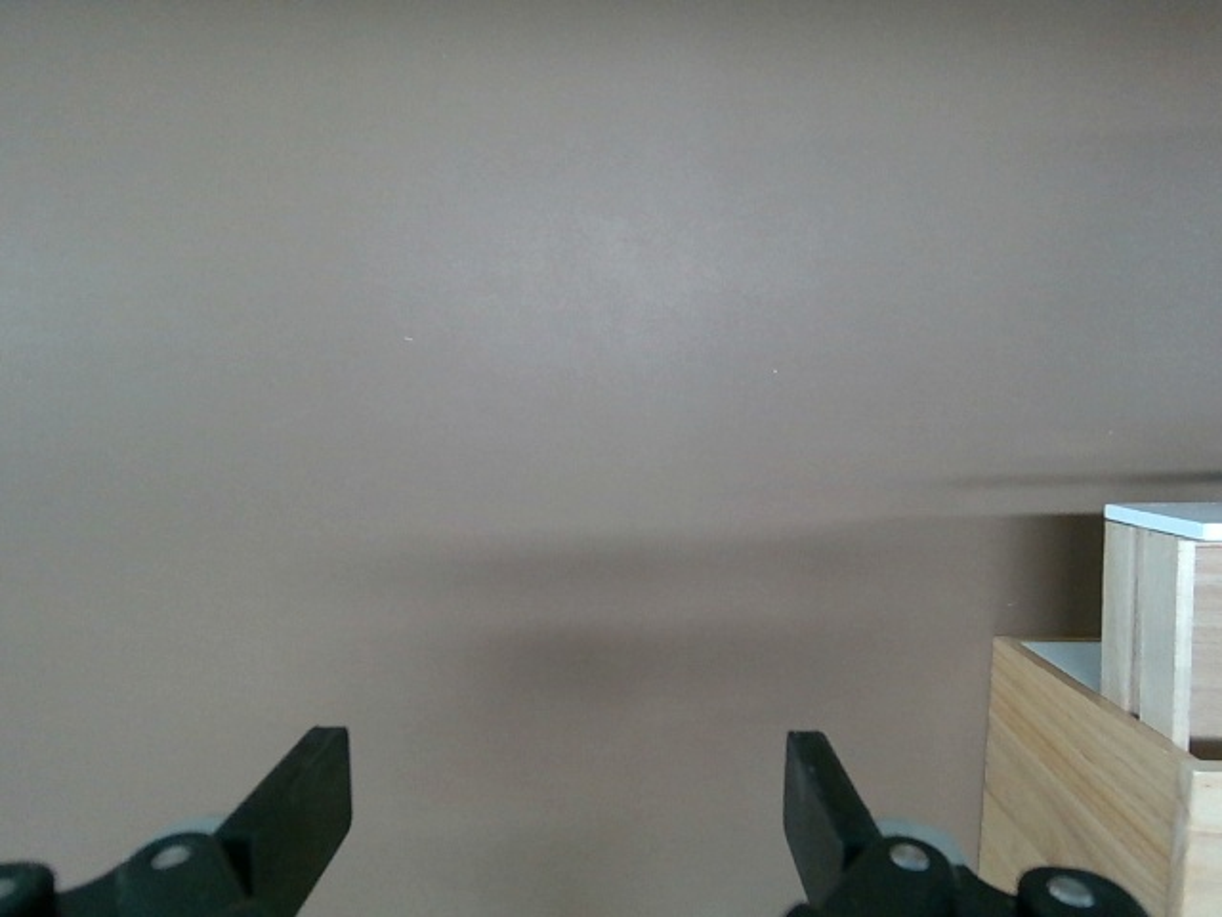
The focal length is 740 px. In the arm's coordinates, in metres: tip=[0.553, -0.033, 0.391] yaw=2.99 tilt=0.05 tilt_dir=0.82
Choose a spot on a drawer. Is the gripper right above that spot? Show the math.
Drawer: pixel (1146, 633)
Going straight down, the gripper lands at: (618, 481)
Gap right in the image: about 0.305 m
Gap up in the image: about -0.072 m
Image right, in the arm's axes = (cos(yaw), sin(yaw)) = (cos(2.99), sin(2.99)) = (-0.989, 0.151)
Image up, in the arm's axes = (-sin(yaw), cos(yaw)) = (-0.151, -0.989)
Move = gap right * image right + gap up * image up = 0.305 * (-0.989, 0.151) + (-0.072) * (-0.151, -0.989) = (-0.291, 0.117) m
New position = tip + move = (0.553, -0.033) + (-0.291, 0.117) = (0.262, 0.084) m
Length of the move = sqrt((-0.291)^2 + 0.117^2) = 0.314 m
Lined up (within 0.02 m)? 0.314 >= 0.02, so no
